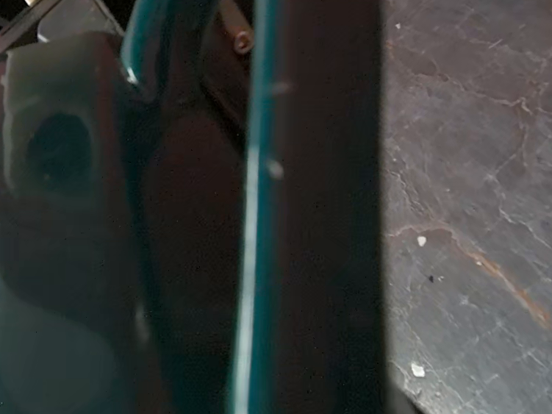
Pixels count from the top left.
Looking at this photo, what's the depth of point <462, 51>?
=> 44.4 cm
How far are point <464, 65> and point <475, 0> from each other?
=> 5.6 cm
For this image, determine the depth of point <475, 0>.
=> 45.1 cm
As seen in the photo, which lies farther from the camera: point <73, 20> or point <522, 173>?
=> point <522, 173>
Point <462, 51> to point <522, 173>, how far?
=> 10.8 cm
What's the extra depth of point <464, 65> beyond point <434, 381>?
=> 5.8 cm
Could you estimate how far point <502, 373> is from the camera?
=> 36.1 cm
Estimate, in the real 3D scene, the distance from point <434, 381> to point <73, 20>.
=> 32.7 cm
